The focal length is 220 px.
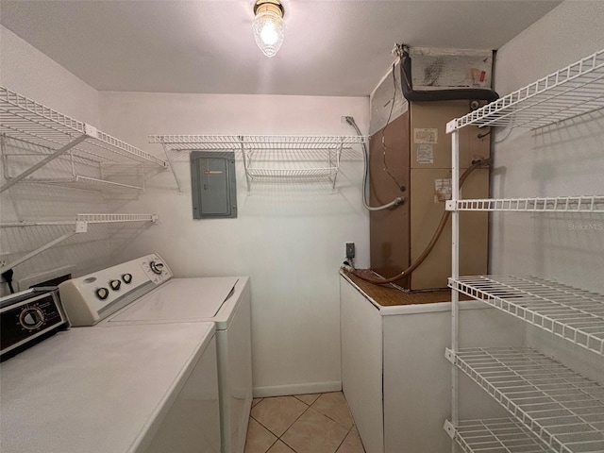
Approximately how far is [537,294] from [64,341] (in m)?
1.89

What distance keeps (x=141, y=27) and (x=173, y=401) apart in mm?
1608

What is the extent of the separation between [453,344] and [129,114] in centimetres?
254

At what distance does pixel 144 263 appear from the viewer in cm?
151

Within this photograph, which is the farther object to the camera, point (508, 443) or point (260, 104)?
point (260, 104)

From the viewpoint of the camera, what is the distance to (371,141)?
176 cm

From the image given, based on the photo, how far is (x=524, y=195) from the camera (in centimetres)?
115

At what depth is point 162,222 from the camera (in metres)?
1.75

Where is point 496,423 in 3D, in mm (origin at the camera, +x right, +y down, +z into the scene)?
(987, 996, 1139)

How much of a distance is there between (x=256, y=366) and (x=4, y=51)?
7.71 ft

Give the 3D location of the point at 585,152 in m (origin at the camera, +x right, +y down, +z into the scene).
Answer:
(1.17, -0.31, 0.93)

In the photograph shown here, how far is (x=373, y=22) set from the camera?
110 cm

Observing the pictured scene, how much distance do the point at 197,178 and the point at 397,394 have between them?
6.08 feet

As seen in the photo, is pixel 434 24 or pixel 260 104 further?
pixel 260 104

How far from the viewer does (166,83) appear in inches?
62.6

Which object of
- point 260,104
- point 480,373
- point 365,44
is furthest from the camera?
point 260,104

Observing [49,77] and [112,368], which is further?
[49,77]

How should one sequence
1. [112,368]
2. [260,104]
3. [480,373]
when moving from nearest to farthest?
[112,368] < [480,373] < [260,104]

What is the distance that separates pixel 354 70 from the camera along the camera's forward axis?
1.48 metres

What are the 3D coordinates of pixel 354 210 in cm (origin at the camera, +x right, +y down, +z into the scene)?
(43, -13, 185)

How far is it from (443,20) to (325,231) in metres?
1.38

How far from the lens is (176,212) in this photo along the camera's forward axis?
176 cm

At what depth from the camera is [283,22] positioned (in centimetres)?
103
